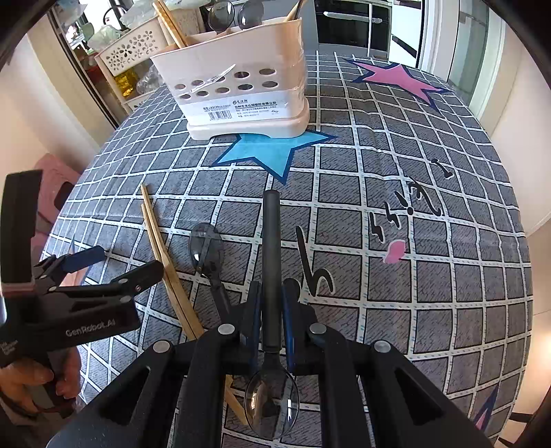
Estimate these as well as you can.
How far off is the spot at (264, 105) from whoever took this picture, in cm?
18.6
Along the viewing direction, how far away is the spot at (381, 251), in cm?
14.6
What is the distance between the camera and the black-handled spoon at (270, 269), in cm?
12.4
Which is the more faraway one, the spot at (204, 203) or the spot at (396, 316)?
spot at (204, 203)
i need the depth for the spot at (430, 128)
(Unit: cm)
19.7
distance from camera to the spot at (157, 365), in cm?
5.5
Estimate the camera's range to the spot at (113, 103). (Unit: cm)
65.0
